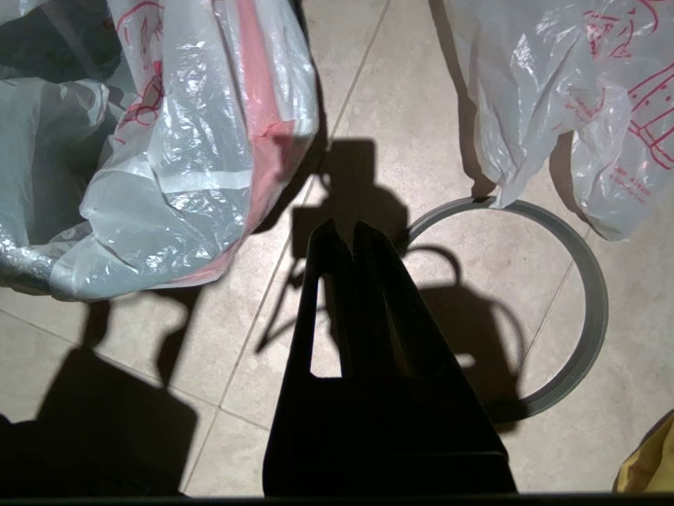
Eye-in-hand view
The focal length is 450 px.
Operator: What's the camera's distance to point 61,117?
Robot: approx. 30.7 centimetres
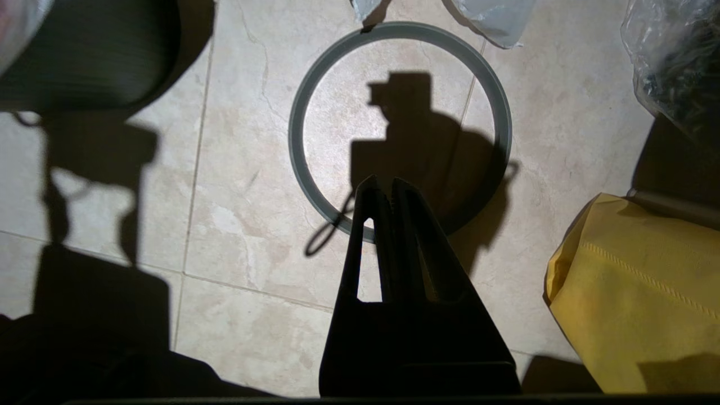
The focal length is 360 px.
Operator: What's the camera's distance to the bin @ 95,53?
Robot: approx. 29.0 centimetres
